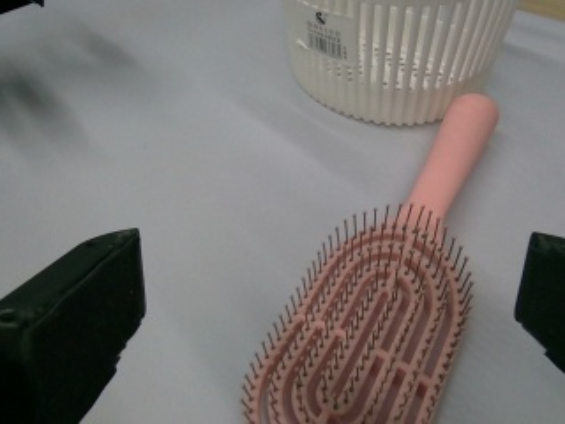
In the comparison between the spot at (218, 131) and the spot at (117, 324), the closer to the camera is the spot at (117, 324).
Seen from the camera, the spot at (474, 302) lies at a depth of 17.7 cm.
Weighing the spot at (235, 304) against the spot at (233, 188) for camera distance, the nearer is the spot at (235, 304).
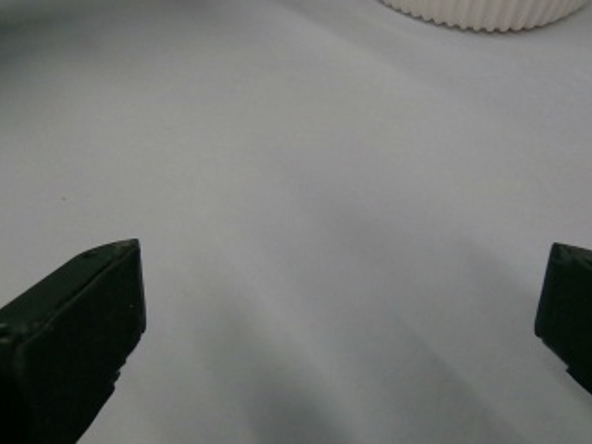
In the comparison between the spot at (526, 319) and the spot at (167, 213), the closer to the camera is the spot at (526, 319).
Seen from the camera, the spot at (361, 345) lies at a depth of 12.7 cm.
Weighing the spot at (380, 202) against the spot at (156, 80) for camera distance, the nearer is the spot at (380, 202).
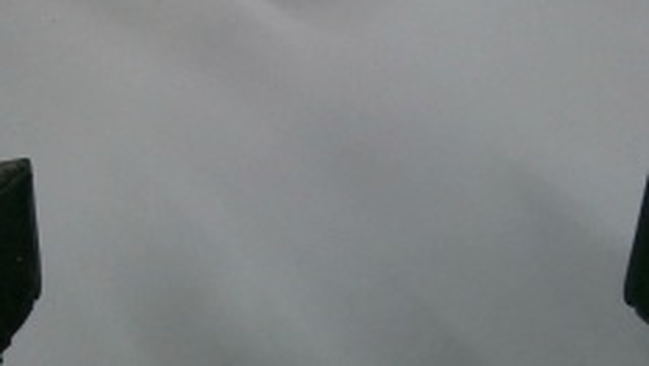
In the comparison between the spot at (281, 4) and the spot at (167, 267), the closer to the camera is the spot at (167, 267).
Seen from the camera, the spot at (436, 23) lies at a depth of 18.3 cm.
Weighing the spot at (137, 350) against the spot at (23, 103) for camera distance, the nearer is the spot at (137, 350).
